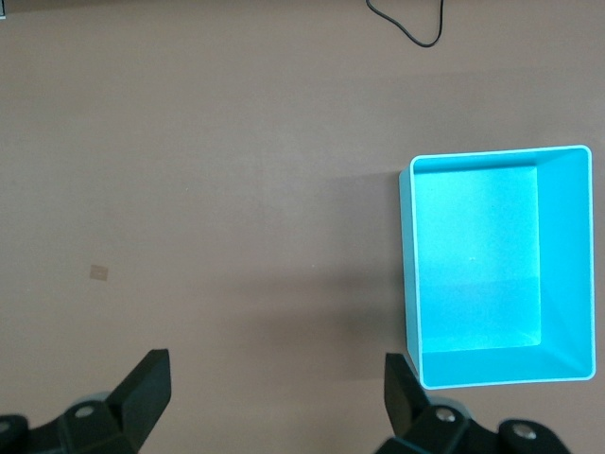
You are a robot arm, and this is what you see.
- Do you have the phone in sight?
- no
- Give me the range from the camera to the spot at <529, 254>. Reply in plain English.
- The spot at <529, 254> appears at a camera distance of 586 millimeters.
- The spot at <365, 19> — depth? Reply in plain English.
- The distance from the camera to the spot at <365, 19> is 574 millimeters.
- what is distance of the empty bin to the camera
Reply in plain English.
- The distance from the camera to the empty bin is 501 millimeters.
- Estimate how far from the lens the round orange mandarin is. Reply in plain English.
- This image doesn't seem to have a round orange mandarin in it.
